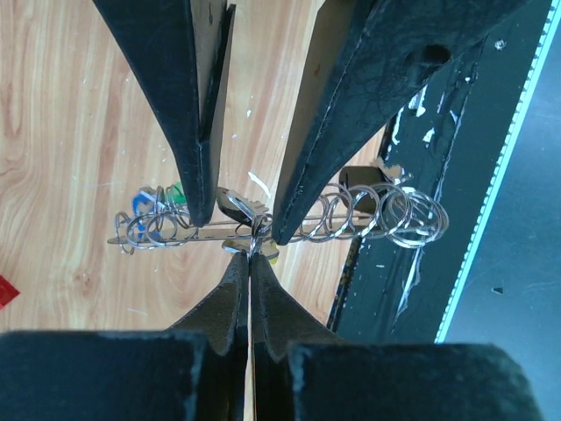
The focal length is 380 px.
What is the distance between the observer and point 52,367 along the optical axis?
31 millimetres

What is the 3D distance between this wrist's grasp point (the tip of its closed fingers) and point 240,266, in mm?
24

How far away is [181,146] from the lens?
0.302ft

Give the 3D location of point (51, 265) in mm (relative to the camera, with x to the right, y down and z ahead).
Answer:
(-244, 58, 385)

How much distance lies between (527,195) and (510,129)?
0.07 m

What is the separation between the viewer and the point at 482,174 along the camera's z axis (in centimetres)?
41.2

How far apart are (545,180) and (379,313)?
8.94 inches

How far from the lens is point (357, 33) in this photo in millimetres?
66

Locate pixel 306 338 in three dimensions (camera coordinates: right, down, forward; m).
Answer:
(0.005, 0.025, 0.074)

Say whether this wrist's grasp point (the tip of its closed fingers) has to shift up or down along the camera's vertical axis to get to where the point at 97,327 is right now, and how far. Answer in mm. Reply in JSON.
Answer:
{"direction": "down", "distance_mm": 112}

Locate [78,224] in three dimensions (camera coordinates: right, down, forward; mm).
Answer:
(-210, 14, 379)

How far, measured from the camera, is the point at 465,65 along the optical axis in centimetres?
38.5

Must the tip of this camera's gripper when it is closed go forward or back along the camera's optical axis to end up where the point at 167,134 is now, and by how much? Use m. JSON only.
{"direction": "back", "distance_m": 0.059}

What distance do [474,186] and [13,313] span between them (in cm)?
51.8

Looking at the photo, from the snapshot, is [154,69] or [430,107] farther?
[430,107]

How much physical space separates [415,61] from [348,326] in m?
0.41

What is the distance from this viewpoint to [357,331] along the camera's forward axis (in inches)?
17.38

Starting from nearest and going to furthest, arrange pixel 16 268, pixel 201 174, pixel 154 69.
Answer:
pixel 154 69
pixel 201 174
pixel 16 268

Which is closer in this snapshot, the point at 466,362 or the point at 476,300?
the point at 466,362

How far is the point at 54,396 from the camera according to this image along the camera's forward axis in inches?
1.16

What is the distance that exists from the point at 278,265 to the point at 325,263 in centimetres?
5.2

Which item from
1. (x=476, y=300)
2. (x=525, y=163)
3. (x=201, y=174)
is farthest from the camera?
(x=476, y=300)

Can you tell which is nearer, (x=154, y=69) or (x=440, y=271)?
(x=154, y=69)

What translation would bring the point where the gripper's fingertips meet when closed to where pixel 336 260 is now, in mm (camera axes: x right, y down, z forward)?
(72, 36, 271)

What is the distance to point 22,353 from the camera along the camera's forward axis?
0.03 metres

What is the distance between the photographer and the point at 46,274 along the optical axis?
38.7 cm

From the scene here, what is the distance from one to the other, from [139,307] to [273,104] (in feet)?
0.85
